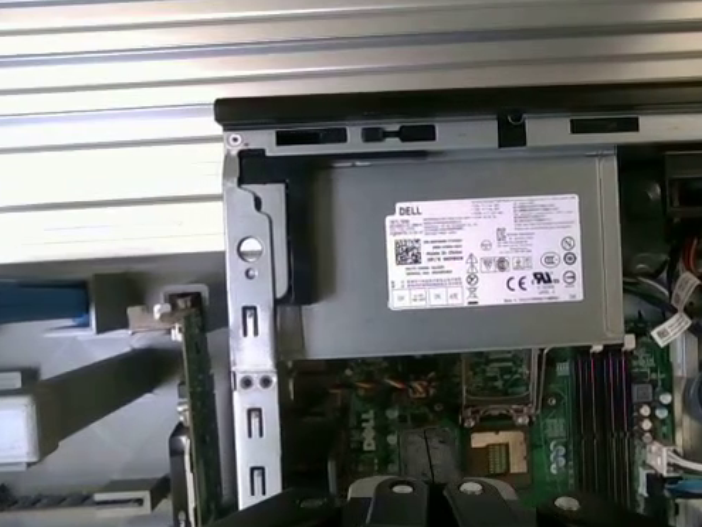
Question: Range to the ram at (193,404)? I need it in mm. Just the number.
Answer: 306

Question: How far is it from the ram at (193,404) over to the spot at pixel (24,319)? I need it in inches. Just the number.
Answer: 3.7

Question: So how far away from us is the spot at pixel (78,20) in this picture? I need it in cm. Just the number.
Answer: 38.9

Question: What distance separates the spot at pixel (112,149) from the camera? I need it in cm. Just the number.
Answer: 38.8

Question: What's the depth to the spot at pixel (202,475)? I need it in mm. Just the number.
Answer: 311

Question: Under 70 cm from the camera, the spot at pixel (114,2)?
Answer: Yes

